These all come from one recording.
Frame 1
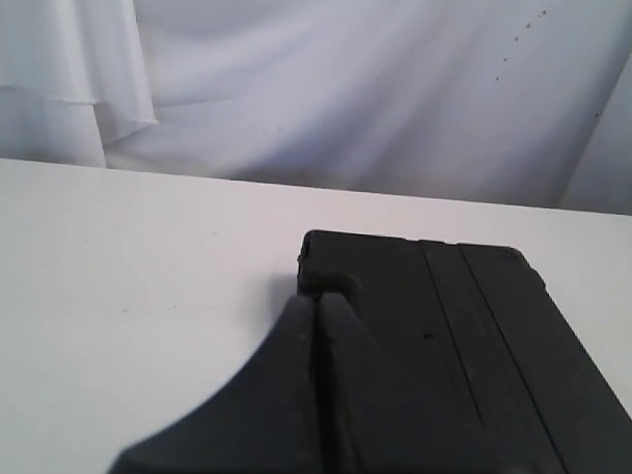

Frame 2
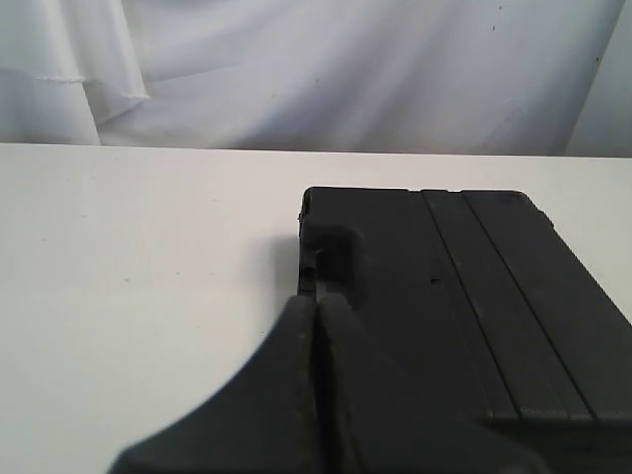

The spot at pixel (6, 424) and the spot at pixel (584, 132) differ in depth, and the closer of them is the spot at pixel (6, 424).
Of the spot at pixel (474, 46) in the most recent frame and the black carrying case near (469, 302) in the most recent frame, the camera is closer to the black carrying case near (469, 302) in the most recent frame.
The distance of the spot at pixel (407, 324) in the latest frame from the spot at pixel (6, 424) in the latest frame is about 0.258 m.
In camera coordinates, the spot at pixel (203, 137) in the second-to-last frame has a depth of 0.865 m.
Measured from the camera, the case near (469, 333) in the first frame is 0.386 m away.
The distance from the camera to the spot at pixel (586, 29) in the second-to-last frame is 0.791 m.
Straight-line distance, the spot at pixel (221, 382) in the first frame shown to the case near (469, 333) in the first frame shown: 0.191 m.
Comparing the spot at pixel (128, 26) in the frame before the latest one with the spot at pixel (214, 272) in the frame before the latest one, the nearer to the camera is the spot at pixel (214, 272) in the frame before the latest one.
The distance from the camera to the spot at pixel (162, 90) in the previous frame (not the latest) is 0.833 m.
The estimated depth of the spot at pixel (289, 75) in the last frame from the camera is 0.817 m.
